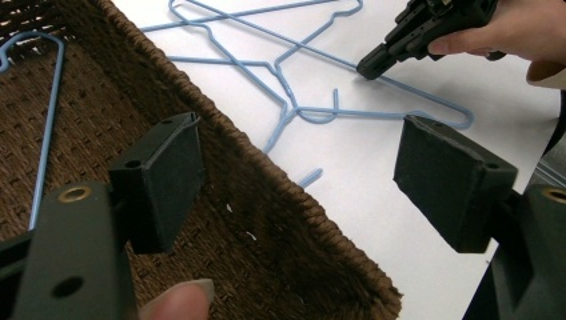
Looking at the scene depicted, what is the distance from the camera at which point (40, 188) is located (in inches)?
8.77

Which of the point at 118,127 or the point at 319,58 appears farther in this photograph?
the point at 319,58

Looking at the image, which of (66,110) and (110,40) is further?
(66,110)

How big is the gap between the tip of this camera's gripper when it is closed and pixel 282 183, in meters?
0.026

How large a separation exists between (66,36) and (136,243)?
0.332m

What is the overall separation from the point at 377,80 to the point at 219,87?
0.626 ft

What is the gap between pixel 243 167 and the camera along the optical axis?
147mm

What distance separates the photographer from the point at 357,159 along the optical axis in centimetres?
29.0

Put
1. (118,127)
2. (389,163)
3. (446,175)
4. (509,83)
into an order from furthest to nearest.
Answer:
1. (509,83)
2. (389,163)
3. (118,127)
4. (446,175)

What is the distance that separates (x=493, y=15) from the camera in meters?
0.253

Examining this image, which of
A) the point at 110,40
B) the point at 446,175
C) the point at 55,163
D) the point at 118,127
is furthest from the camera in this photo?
the point at 118,127

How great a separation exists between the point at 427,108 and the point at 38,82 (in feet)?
1.358

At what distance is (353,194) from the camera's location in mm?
269

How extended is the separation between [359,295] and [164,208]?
8.8cm

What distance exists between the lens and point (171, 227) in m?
0.085

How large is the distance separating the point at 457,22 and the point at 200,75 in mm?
254

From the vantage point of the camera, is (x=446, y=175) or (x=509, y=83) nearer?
(x=446, y=175)

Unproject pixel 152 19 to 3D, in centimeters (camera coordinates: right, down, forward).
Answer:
(-15.9, -17.3, 35.2)

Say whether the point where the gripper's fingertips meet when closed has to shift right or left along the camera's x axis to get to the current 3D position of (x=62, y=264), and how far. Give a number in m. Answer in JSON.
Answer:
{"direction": "left", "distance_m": 0.045}

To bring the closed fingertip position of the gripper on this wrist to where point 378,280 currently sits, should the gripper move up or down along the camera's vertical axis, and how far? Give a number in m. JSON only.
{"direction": "down", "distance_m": 0.051}

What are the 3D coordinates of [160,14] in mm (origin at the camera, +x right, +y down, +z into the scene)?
(-153, -183, 360)

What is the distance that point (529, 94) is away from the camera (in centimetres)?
38.8

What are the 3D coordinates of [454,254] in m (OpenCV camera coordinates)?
(0.151, 0.083, 0.254)

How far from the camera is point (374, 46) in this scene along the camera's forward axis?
0.394m

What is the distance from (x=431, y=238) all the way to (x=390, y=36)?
20.8 centimetres

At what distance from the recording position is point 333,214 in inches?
10.07

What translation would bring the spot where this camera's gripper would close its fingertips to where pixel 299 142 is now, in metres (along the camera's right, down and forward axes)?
(0.012, -0.014, 0.183)
